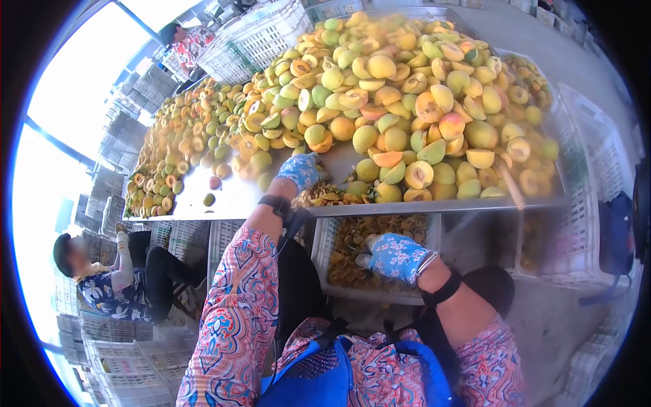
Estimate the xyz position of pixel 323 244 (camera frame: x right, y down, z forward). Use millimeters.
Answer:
(-25, 106, 641)

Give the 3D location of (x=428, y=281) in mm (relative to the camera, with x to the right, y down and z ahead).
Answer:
(142, 104, 272)

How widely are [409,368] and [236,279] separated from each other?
28.1cm

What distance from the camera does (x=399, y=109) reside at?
39.7cm

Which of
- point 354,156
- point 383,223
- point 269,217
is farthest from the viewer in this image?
point 383,223

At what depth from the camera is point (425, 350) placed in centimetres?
21.6

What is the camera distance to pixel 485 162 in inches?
12.93

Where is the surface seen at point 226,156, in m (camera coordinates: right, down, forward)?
(-0.406, -0.209, 0.716)

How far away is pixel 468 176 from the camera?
0.357 meters

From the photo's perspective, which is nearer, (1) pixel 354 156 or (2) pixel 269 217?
(2) pixel 269 217

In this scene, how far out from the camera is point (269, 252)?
1.076 ft

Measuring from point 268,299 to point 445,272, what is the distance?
0.280m

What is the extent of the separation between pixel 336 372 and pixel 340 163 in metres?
0.453

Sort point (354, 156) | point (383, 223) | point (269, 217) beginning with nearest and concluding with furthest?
point (269, 217), point (354, 156), point (383, 223)

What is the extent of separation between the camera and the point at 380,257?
1.076 ft

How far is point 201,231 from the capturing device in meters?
1.121

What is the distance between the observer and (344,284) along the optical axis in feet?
2.091

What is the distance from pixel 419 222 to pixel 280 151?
0.521m

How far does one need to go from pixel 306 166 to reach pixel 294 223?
0.402 ft

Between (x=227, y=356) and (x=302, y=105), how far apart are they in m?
0.556

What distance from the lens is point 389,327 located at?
41.8 centimetres
